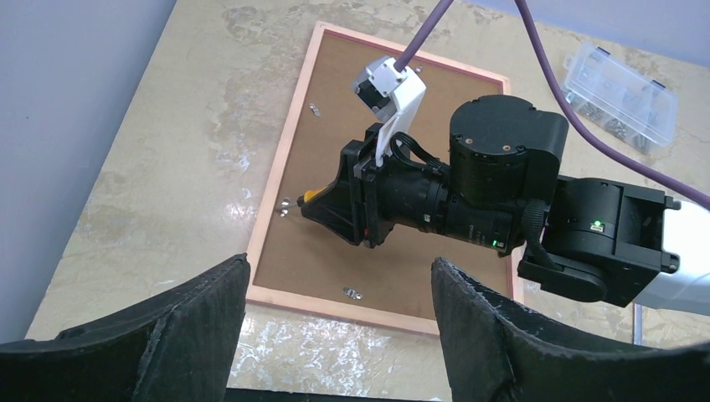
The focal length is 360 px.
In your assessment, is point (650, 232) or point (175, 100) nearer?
point (650, 232)

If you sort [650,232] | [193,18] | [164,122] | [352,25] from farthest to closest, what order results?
[352,25] → [193,18] → [164,122] → [650,232]

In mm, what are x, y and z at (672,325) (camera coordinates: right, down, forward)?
(433, 168, 493)

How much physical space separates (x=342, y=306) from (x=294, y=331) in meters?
0.057

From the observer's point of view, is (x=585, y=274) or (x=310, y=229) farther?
(x=310, y=229)

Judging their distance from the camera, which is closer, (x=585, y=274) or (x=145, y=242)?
(x=585, y=274)

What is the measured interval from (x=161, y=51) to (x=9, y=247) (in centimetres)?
30.7

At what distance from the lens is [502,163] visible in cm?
21.1

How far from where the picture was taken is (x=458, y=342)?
107mm

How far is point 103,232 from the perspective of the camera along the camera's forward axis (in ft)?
1.257

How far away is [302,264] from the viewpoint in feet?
1.335

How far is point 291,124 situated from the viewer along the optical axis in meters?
0.475

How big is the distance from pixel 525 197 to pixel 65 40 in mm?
447

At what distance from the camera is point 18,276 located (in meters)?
0.338

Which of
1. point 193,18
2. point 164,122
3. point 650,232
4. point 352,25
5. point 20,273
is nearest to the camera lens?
point 650,232

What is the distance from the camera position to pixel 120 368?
2.58 inches

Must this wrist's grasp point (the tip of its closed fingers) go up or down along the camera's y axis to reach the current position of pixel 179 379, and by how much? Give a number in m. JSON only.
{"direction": "down", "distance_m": 0.019}

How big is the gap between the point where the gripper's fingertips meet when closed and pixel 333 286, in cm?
26.6

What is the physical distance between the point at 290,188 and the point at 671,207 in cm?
35.8

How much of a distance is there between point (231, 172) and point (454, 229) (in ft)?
0.950

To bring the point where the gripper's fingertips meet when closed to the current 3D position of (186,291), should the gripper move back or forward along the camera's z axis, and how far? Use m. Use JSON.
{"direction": "back", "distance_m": 0.048}

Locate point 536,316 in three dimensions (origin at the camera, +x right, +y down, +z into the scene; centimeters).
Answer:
(4.3, 2.7, 8.7)

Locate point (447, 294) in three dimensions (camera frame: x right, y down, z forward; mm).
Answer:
(29, 30, 121)

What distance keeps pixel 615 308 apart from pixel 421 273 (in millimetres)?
286

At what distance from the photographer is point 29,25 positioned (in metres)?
0.311

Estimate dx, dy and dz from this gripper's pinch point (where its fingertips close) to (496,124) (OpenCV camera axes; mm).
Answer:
(91, -73, 70)

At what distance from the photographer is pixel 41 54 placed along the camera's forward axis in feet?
1.077
